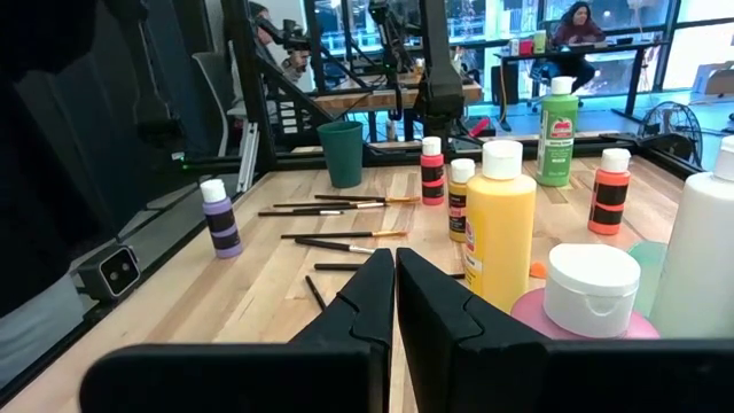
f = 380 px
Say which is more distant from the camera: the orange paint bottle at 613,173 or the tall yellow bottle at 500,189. the orange paint bottle
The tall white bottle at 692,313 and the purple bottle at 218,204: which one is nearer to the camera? the tall white bottle
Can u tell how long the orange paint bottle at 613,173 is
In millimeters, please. 103 mm
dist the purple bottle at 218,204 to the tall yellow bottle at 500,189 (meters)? 0.338 m
